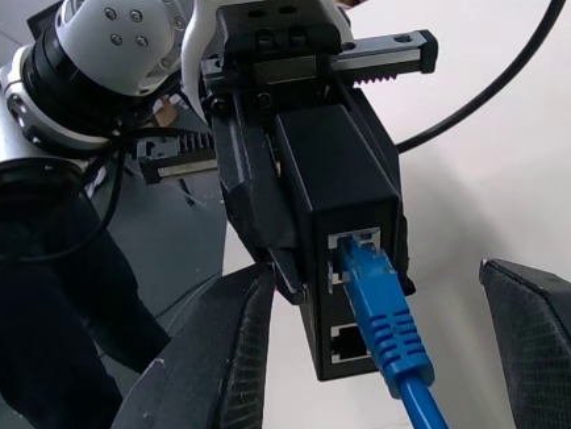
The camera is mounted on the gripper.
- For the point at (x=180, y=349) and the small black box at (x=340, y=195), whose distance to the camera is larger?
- The small black box at (x=340, y=195), it's more distant.
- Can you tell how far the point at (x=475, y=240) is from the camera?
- I'd say 27 cm.
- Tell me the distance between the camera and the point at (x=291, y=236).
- Depth: 12 cm.
